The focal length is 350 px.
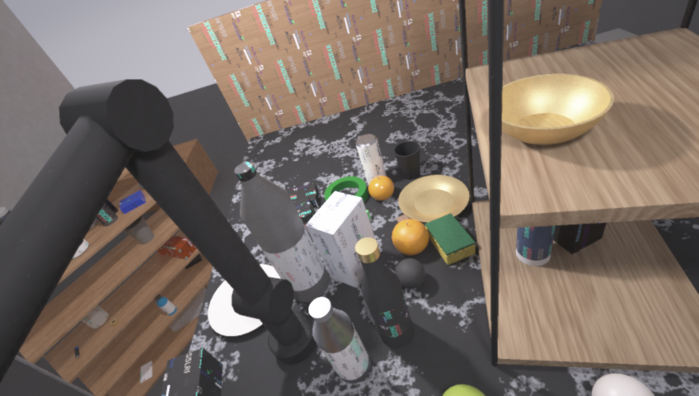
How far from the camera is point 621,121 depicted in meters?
0.379

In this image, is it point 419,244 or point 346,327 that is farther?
point 419,244

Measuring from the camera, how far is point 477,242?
0.695m

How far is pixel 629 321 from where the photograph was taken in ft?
1.668

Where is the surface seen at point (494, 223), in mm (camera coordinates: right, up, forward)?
(136, -24, 329)

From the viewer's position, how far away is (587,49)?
0.514 metres

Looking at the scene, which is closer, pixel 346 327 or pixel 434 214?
pixel 346 327

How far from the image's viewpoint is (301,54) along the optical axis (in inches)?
45.30

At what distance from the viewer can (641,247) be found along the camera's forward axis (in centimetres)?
58.6

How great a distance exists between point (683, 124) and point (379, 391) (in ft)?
1.675

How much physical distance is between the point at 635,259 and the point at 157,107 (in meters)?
0.721

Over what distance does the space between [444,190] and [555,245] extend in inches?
10.64

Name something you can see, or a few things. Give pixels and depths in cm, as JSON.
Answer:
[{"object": "sponge", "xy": [450, 238], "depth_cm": 68.2}, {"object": "box", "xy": [341, 236], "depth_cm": 61.8}, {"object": "bottle", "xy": [340, 341], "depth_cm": 48.2}]

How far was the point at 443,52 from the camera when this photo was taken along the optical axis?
1.183 meters

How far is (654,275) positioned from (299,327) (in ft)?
1.891

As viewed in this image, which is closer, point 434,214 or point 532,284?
point 532,284

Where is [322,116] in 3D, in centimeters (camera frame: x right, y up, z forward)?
(-10.0, 30.2, 129.9)

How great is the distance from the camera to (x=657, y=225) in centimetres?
62.7
